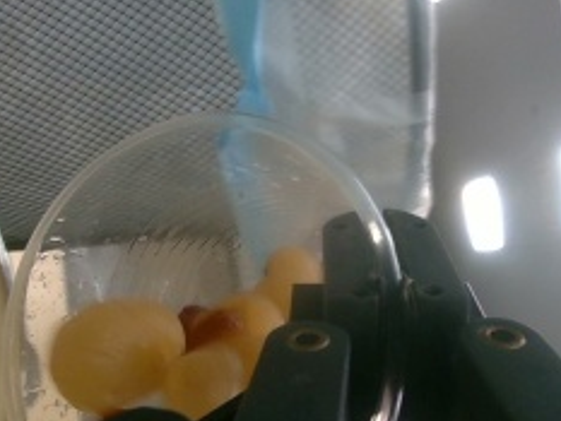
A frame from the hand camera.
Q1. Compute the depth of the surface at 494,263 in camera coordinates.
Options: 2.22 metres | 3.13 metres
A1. 2.22 metres

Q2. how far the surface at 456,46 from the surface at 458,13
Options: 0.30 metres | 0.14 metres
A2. 0.14 metres

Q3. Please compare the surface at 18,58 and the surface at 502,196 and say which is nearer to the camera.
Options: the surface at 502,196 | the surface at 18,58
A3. the surface at 18,58

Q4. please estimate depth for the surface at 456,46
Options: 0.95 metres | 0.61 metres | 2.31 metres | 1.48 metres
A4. 2.31 metres

